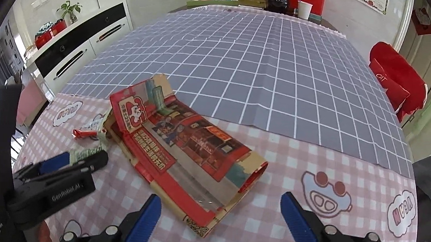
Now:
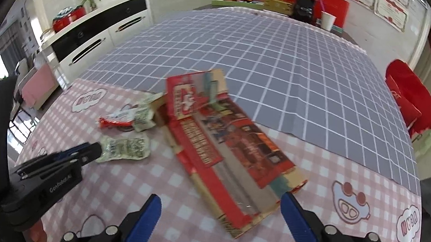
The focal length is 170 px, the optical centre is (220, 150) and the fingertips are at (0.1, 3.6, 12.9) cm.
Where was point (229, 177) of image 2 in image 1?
[185, 177]
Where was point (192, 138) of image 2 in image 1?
[145, 147]
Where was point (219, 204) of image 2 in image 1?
[180, 206]
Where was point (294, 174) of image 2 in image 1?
[249, 159]
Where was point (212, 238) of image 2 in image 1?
[171, 237]
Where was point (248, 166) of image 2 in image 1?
[201, 162]
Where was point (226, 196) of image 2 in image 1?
[186, 196]
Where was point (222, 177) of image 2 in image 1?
[178, 179]
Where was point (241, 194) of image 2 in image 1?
[199, 192]
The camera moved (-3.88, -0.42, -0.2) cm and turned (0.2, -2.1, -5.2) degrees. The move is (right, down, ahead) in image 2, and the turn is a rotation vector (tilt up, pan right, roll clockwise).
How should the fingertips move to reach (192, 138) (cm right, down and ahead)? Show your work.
In image 1: (145, 147)
Lens distortion: too large to triangulate
Depth ≈ 17.6 cm
Right of the camera = (x - centre x) · depth / focal length = (192 - 220) · 17.6 / 170 = -2.9 cm
Down from the camera = (y - centre y) · depth / focal length = (138 - 150) · 17.6 / 170 = -1.2 cm
From the fingertips = (right, down, depth) - fingertips = (-2.9, -1.2, 17.6) - (0.1, 3.6, 12.9) = (-3.0, -4.8, 4.7) cm
Would the fingertips close on that exact spot? no
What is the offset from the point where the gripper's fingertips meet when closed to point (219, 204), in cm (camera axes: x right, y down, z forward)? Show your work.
In image 1: (180, 206)
Lens distortion: too large to triangulate
Depth ≈ 13.9 cm
Right of the camera ≈ 0.0 cm
Down from the camera ≈ 4.6 cm
From the fingertips = (right, down, depth) - fingertips = (0.0, 4.6, 13.9) - (0.1, 3.6, 12.9) = (-0.1, 1.0, 1.0) cm
Would the fingertips close on that exact spot? maybe
